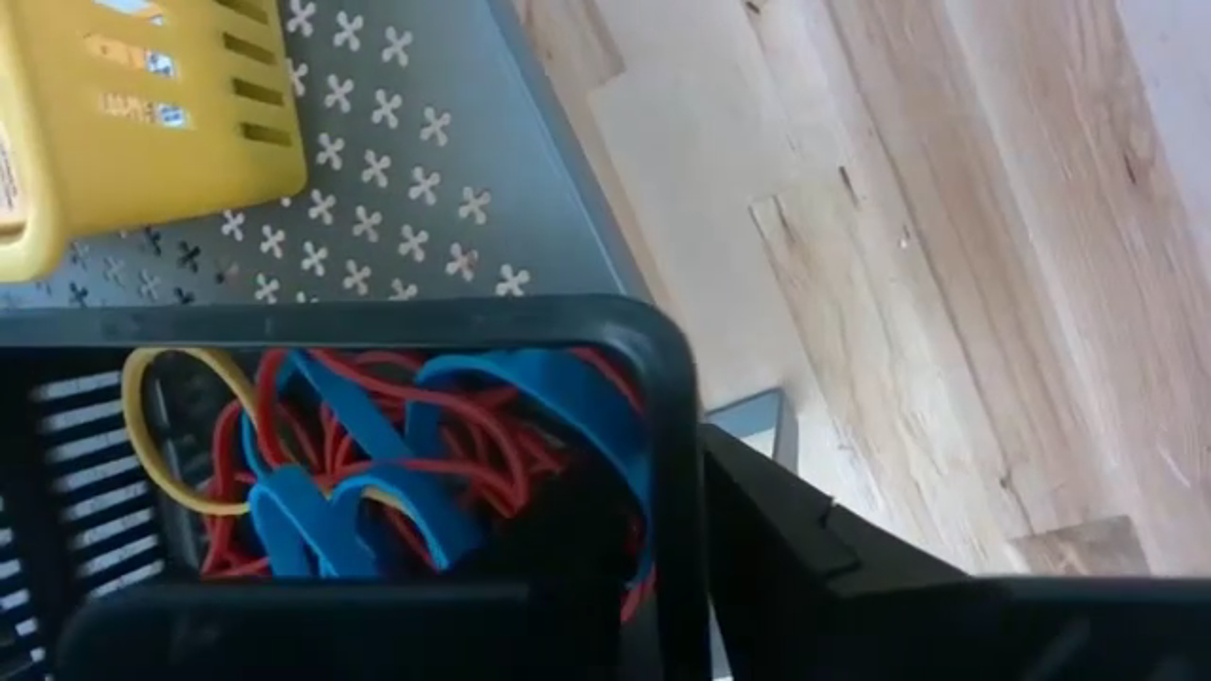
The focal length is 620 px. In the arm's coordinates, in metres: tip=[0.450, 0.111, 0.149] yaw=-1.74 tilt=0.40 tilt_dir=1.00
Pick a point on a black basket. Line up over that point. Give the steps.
Black basket: at (78, 555)
Going straight down, the gripper lands at: (774, 323)
Offset right in the image ≈ -0.150 m
Offset up in the image ≈ -0.042 m
Image right, in the arm's axes = (cos(yaw), sin(yaw)) = (cos(-1.74), sin(-1.74)) = (-0.168, -0.986)
Image up, in the arm's axes = (-sin(yaw), cos(yaw)) = (0.986, -0.168)
Move = offset right × image right + offset up × image up = -0.150 × (-0.168, -0.986) + (-0.042) × (0.986, -0.168) = (-0.016, 0.155) m
Target = tip + move = (0.450, 0.111) + (-0.016, 0.155) = (0.434, 0.266) m
Length of the move = √((-0.016)² + 0.155²) = 0.156 m
Lined up before the move (within 0.02 m)? 0.156 ≥ 0.02, so no
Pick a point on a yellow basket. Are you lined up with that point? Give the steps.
Yellow basket: at (148, 122)
Going straight down, the gripper lands at: (774, 323)
Offset right in the image ≈ -0.070 m
Offset up in the image ≈ 0.056 m
Image right, in the arm's axes = (cos(yaw), sin(yaw)) = (cos(-1.74), sin(-1.74)) = (-0.168, -0.986)
Image up, in the arm's axes = (-sin(yaw), cos(yaw)) = (0.986, -0.168)
Move = offset right × image right + offset up × image up = -0.070 × (-0.168, -0.986) + 0.056 × (0.986, -0.168) = (0.067, 0.060) m
Target = tip + move = (0.450, 0.111) + (0.067, 0.060) = (0.517, 0.171) m
Length of the move = √(0.067² + 0.060²) = 0.090 m
Lined up (within 0.02 m)? 0.090 ≥ 0.02, so no
